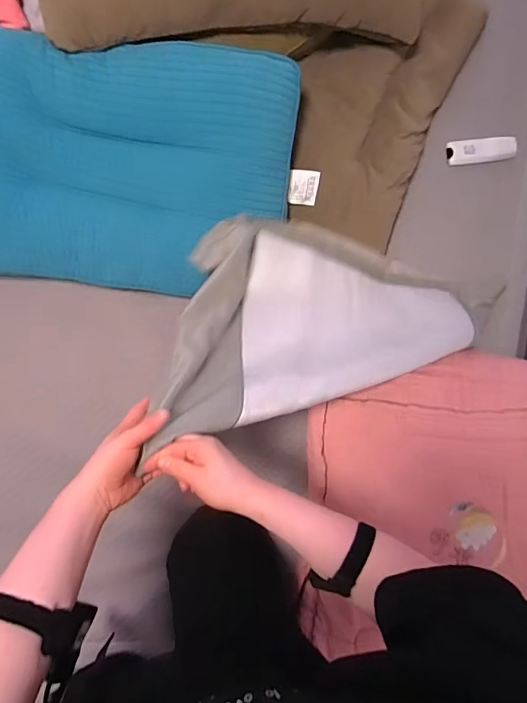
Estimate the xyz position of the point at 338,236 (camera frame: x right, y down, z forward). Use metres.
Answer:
(0.142, -0.219, 0.832)

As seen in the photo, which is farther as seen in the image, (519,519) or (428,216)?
(428,216)

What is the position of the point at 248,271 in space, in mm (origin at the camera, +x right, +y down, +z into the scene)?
(-27, -138, 757)

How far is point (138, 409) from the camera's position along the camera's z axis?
0.568 m

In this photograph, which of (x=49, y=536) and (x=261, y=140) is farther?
(x=261, y=140)

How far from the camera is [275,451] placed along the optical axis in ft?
2.917

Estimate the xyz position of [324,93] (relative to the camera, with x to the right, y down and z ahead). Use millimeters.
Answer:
(115, -489, 832)

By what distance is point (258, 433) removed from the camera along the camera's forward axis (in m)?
0.890

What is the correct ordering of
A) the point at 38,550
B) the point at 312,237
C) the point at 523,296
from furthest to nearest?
the point at 523,296
the point at 312,237
the point at 38,550

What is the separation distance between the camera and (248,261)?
29.62 inches

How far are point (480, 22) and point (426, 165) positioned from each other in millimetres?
316

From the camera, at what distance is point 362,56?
844mm

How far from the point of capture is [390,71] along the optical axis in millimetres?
852

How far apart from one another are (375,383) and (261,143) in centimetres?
46.3

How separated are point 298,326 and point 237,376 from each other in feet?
0.568

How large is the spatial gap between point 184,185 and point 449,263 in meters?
0.592

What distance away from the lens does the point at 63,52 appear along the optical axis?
2.399 feet

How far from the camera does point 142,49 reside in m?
0.710

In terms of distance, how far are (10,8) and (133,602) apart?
1.083 meters

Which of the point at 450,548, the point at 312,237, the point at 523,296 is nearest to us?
the point at 450,548

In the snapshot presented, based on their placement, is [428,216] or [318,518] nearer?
[318,518]

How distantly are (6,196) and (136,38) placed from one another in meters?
0.331

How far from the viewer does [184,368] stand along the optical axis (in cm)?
59.9
